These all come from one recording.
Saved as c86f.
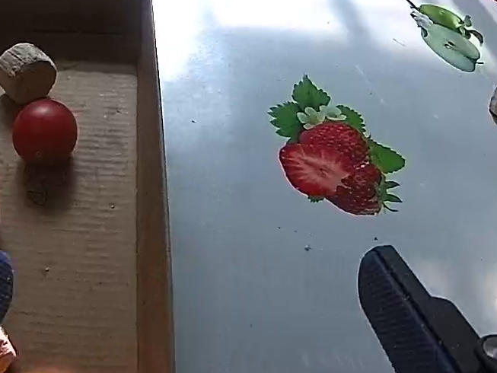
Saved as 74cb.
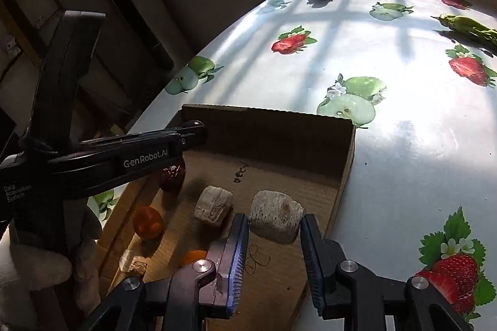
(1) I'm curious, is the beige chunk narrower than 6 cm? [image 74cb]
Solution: yes
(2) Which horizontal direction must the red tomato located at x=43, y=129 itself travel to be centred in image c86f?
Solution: right
